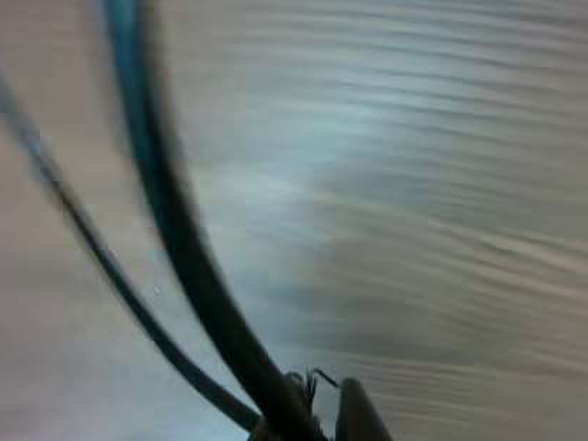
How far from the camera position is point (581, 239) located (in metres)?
0.245

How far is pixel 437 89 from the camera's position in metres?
0.245

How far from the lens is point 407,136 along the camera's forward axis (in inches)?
9.79

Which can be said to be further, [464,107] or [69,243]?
[69,243]

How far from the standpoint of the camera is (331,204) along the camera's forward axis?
25.6 centimetres

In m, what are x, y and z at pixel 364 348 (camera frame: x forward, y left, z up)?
(0.261, -0.041, -0.074)

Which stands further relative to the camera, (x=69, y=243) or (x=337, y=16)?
(x=69, y=243)

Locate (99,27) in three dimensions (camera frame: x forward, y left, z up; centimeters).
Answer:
(25.9, 10.4, 10.4)

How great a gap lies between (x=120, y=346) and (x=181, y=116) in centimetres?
13.6

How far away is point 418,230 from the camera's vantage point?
25.3 centimetres

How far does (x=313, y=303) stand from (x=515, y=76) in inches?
6.55

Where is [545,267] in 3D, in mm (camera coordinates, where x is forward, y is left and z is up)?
(248, -142, -26)

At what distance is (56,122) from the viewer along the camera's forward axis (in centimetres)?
26.6

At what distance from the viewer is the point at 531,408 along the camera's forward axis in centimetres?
25.5

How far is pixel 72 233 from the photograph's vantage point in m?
0.271

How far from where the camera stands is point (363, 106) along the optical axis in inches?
9.83

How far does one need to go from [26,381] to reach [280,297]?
0.520 ft

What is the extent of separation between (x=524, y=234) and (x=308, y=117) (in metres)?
0.136

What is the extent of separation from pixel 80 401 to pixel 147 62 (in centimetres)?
19.9

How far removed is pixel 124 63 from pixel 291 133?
0.321 ft
